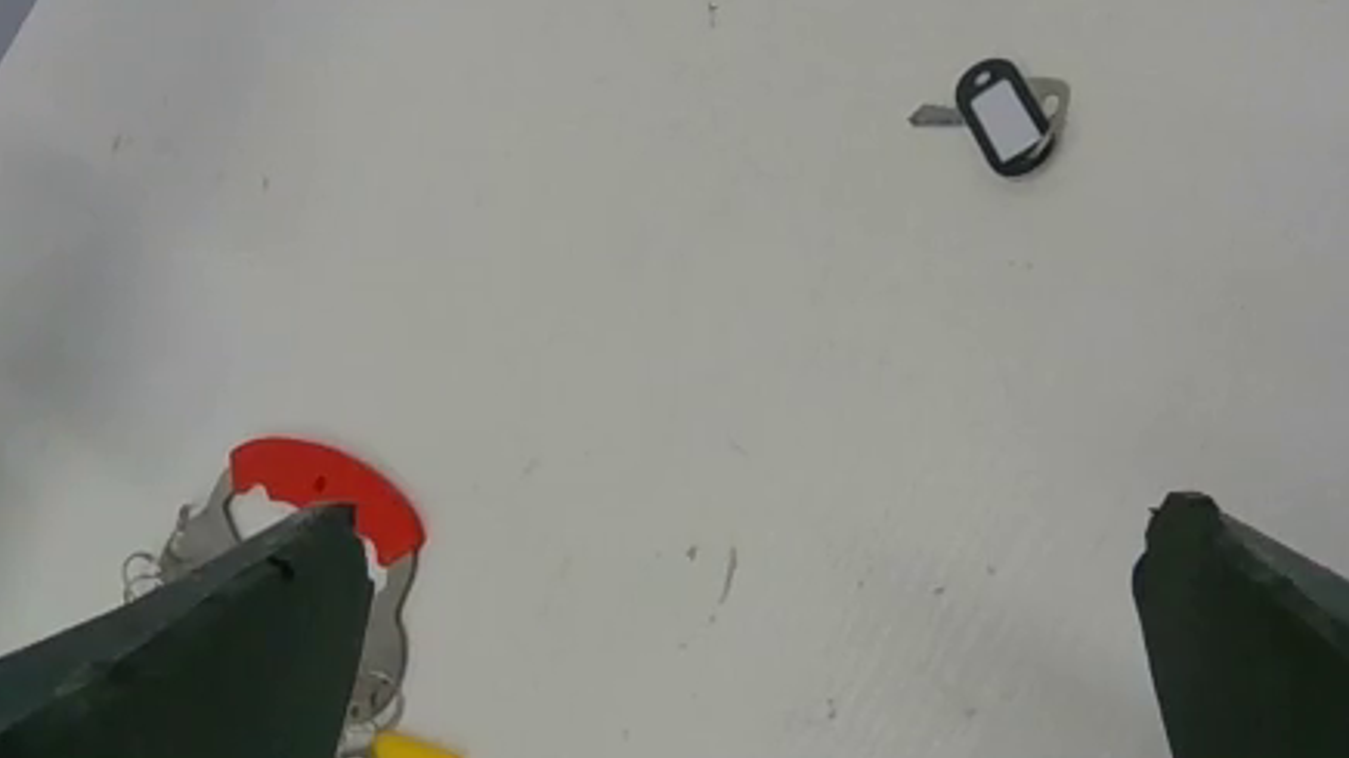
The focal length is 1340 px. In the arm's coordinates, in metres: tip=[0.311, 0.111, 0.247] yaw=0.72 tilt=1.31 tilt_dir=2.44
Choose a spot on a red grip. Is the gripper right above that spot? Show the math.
Red grip: pixel (329, 468)
Where the gripper would land: (1210, 746)
Gap right in the image ≈ -0.323 m
Gap up in the image ≈ 0.124 m
Image right, in the arm's axes = (cos(yaw), sin(yaw)) = (cos(0.72), sin(0.72)) = (0.752, 0.659)
Image up, in the arm's axes = (-sin(yaw), cos(yaw)) = (-0.659, 0.752)
Move = gap right × image right + gap up × image up = -0.323 × (0.752, 0.659) + 0.124 × (-0.659, 0.752) = (-0.325, -0.120) m
Target = tip + move = (0.311, 0.111) + (-0.325, -0.120) = (-0.014, -0.009) m
Length of the move = √((-0.325)² + (-0.120)²) = 0.346 m
Lined up (within 0.02 m)? 0.346 ≥ 0.02, so no
